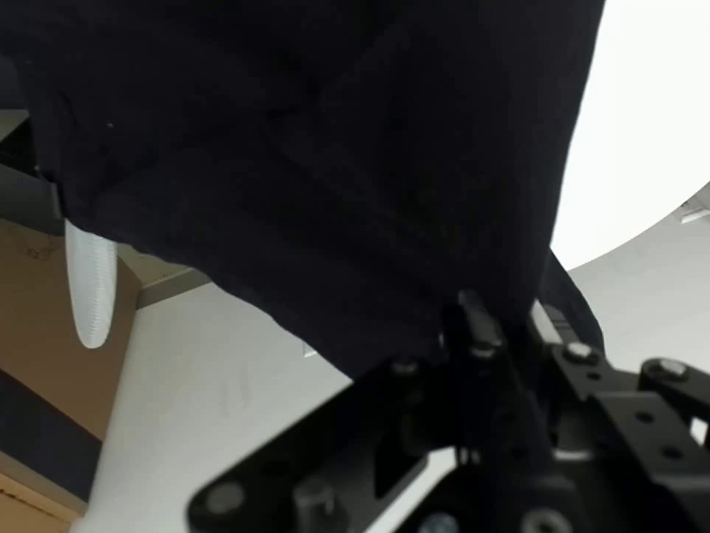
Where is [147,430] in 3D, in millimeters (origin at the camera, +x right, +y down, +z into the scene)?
(-509, 405, 1385)

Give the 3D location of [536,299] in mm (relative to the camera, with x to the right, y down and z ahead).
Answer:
(53, 10, 154)

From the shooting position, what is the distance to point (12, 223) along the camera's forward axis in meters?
1.325

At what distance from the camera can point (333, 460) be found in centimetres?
9.2

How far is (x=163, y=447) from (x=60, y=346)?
0.335 m

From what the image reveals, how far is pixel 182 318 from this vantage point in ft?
5.405

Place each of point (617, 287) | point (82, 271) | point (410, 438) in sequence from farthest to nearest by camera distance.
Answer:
point (617, 287) → point (82, 271) → point (410, 438)

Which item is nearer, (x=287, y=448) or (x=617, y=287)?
(x=287, y=448)

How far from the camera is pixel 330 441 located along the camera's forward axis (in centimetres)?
9.6

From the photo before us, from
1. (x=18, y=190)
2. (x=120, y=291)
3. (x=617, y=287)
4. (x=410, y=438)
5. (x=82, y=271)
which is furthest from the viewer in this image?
(x=120, y=291)

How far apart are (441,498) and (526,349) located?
7.0cm

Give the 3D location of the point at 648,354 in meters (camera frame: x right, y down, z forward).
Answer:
(0.574, 0.173, 1.022)

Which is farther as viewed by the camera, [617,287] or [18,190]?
[617,287]

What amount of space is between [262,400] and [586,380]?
128.3cm

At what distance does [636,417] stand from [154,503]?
1.328 metres

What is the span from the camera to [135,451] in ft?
4.432

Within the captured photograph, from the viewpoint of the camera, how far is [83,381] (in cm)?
136.2

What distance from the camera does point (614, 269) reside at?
1175 millimetres

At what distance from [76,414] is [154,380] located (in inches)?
9.01

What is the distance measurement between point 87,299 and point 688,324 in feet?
3.444

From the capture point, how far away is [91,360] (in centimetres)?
142.3

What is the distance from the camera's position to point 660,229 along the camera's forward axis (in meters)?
1.201
